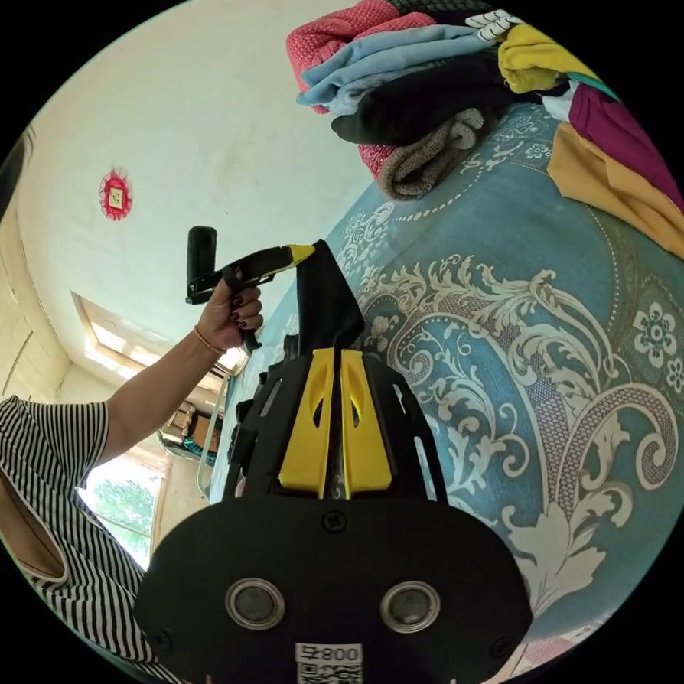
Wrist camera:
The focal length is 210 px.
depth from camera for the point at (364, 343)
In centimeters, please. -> 27.9 cm
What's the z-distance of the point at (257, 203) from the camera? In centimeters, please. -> 67.8 cm
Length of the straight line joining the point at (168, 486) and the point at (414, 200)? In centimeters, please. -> 373.5 cm
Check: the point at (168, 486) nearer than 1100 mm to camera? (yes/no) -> no
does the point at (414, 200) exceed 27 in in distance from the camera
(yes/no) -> no
